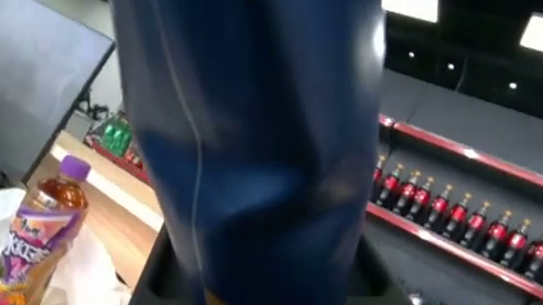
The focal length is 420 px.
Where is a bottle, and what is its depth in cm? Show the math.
Position in the image: (47, 222)
Opposite edges: (6, 244), (56, 268)
Size in pixels = sqrt((56 - 6)^2 + (268 - 244)^2) = 55 px
Real size: about 5.4 cm
Depth = focal length * real size / size in pixels = 420 * 5.4 / 55 = 41.2 cm
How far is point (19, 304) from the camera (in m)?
0.433
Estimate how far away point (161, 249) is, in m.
0.092
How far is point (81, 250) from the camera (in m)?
0.479
